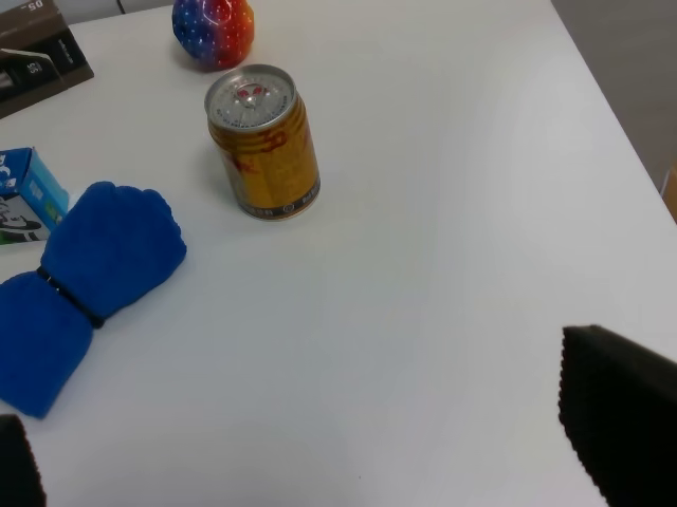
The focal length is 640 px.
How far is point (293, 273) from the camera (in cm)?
44.4
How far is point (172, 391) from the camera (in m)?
0.398
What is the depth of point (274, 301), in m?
0.432
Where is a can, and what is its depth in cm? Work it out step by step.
Location: (263, 144)
Edges: (236, 67), (295, 213)
Apparent span = sqrt((295 - 236)^2 + (213 - 67)^2) = 157 px
Real span ≈ 10.9 cm
Distance = focal length * real span / apparent span = 640 * 10.9 / 157 = 44.4 cm
